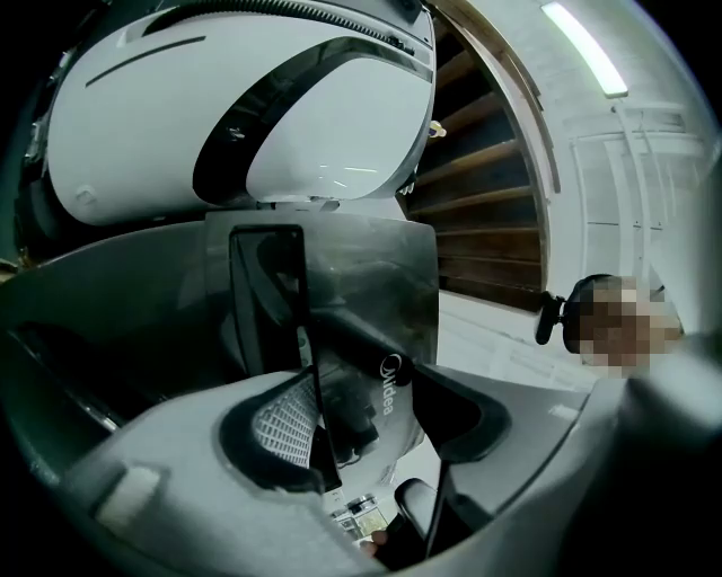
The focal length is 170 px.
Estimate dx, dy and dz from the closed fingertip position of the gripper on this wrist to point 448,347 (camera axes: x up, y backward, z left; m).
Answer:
(-0.843, -2.042, -1.190)

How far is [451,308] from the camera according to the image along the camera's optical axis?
5.987 ft

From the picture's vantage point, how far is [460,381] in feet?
0.202

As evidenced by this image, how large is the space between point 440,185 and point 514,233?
2.383ft

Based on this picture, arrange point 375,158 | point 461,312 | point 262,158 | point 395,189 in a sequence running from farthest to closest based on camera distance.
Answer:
1. point 461,312
2. point 395,189
3. point 375,158
4. point 262,158

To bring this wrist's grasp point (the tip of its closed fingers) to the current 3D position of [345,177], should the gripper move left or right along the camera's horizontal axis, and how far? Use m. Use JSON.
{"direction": "left", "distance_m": 0.045}

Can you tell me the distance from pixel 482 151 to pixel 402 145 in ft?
3.127

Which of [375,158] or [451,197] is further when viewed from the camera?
[451,197]

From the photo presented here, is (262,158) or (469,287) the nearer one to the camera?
(262,158)

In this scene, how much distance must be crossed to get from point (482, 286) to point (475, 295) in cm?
13.8

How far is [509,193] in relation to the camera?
807 millimetres

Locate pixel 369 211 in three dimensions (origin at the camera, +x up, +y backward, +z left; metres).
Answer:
(0.720, -1.604, -0.066)

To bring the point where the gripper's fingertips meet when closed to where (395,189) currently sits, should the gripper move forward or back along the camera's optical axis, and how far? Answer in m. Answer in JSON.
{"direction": "forward", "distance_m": 0.384}

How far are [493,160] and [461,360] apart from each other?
7.193 feet

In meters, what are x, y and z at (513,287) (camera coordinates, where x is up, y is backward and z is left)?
(-0.036, -1.194, -1.314)

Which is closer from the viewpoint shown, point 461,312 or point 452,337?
point 461,312

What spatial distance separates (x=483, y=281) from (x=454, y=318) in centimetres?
55.9

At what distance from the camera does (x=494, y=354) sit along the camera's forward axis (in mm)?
1346

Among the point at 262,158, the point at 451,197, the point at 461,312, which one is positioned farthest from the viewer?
the point at 461,312

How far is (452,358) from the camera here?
2.077 meters

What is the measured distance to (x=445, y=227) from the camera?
148.2cm

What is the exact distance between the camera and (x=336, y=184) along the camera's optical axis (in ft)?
1.174

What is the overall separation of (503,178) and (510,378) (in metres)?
1.905

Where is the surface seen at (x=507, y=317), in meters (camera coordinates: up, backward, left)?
(-0.301, -1.242, -1.293)

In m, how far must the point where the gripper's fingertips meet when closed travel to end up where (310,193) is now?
0.414

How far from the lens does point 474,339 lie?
1.790 meters

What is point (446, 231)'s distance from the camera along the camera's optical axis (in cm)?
147.3
